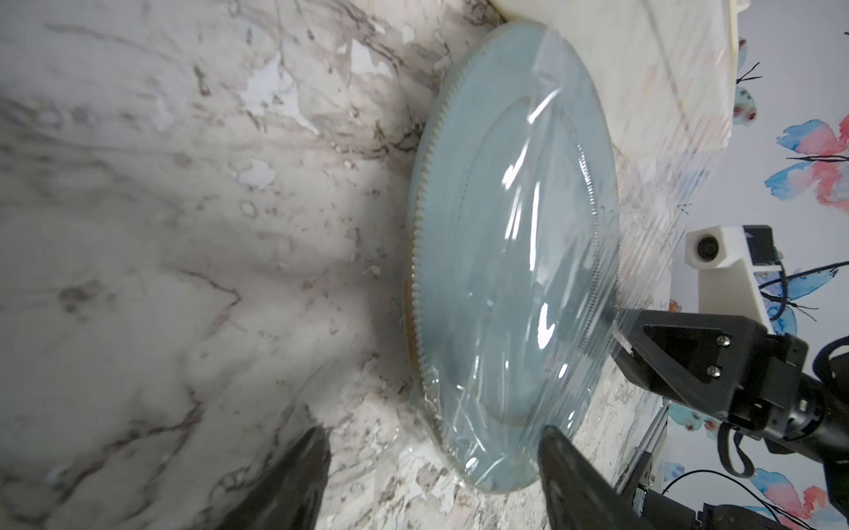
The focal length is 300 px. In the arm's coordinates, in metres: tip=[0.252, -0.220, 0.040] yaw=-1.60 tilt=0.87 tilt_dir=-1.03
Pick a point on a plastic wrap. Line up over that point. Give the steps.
Plastic wrap: at (546, 210)
Spot straight below the gripper: (380, 409)
Error right in the picture ≈ 0.080 m
Error up in the picture ≈ 0.075 m
Picture right, in the arm's axes = (cos(yaw), sin(yaw)) = (cos(-1.60), sin(-1.60)) = (-0.029, -1.000)
Picture up, in the arm's axes = (-sin(yaw), cos(yaw)) = (1.000, -0.029)
Move = error right × picture right + error up × picture up = 0.080 × (-0.029, -1.000) + 0.075 × (1.000, -0.029) = (0.073, -0.082) m
New position = tip + move = (0.252, -0.220) + (0.073, -0.082) = (0.325, -0.302) m
Distance to move = √(0.073² + (-0.082)²) = 0.110 m
Lined up already (within 0.02 m)? 0.110 ≥ 0.02, so no
